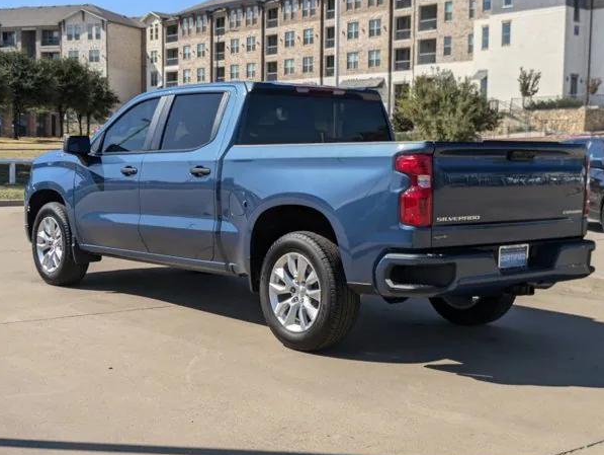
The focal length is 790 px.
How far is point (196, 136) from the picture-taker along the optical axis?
703 cm

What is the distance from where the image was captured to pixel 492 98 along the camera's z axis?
56.1m

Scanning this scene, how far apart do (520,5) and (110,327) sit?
55990mm

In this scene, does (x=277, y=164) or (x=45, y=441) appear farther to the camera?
(x=277, y=164)

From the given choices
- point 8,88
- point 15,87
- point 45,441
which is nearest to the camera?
point 45,441

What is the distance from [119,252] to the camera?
774cm

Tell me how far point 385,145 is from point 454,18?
61.8 metres

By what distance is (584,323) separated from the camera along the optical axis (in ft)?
24.4

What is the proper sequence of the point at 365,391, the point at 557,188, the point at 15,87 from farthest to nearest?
the point at 15,87 → the point at 557,188 → the point at 365,391

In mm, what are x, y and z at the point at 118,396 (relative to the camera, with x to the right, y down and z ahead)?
(-1142, 1054, 4959)

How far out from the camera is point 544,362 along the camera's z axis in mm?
6044

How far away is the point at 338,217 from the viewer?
562 cm

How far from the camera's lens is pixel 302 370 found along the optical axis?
5.62 metres

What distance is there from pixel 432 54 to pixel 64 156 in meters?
60.7

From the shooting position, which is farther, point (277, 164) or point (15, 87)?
point (15, 87)

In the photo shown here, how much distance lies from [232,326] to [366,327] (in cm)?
119

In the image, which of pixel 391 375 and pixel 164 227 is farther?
pixel 164 227

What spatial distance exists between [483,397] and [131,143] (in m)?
4.31

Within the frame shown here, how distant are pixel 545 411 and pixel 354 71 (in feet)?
227

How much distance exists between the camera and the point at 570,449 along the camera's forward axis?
4.22 metres

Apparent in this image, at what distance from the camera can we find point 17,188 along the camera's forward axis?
2290 cm

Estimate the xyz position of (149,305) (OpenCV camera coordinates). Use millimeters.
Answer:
(-1498, 764, 7791)

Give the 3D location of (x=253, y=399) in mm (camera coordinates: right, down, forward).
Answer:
(-302, 1069, 4948)
